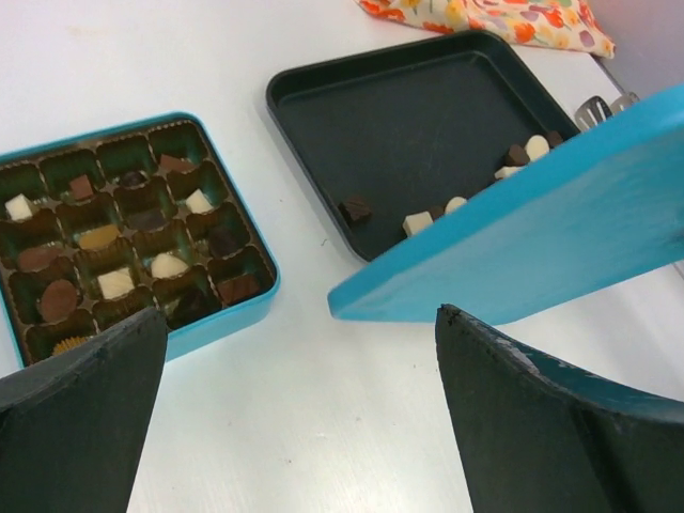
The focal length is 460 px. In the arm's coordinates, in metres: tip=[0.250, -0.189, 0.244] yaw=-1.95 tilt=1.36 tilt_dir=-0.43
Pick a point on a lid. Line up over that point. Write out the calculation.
Lid: at (599, 213)
Where the gripper would land: (237, 419)
Error right in the image ≈ 0.116 m
Error up in the image ≈ 0.045 m
Image right, in the arm's axes = (cos(yaw), sin(yaw)) = (cos(-1.95), sin(-1.95)) = (-0.370, -0.929)
Image up, in the arm's axes = (-sin(yaw), cos(yaw)) = (0.929, -0.370)
Move = error right * image right + error up * image up = 0.116 * (-0.370, -0.929) + 0.045 * (0.929, -0.370) = (-0.001, -0.124) m
Goal = tip + move = (0.250, -0.189) + (-0.001, -0.124) = (0.249, -0.313) m
Length of the move = sqrt((-0.001)^2 + (-0.124)^2) = 0.124 m
Already lined up (within 0.02 m)? 0.124 >= 0.02, so no
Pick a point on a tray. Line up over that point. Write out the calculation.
Tray: at (100, 155)
Where the gripper would land: (237, 419)
Error right in the image ≈ -0.125 m
Error up in the image ≈ 0.191 m
Image right, in the arm's axes = (cos(yaw), sin(yaw)) = (cos(-1.95), sin(-1.95)) = (-0.370, -0.929)
Image up, in the arm's axes = (-sin(yaw), cos(yaw)) = (0.929, -0.370)
Move = error right * image right + error up * image up = -0.125 * (-0.370, -0.929) + 0.191 * (0.929, -0.370) = (0.224, 0.045) m
Goal = tip + move = (0.250, -0.189) + (0.224, 0.045) = (0.474, -0.144) m
Length of the move = sqrt(0.224^2 + 0.045^2) = 0.228 m
Already lined up (within 0.02 m)? 0.228 >= 0.02, so no
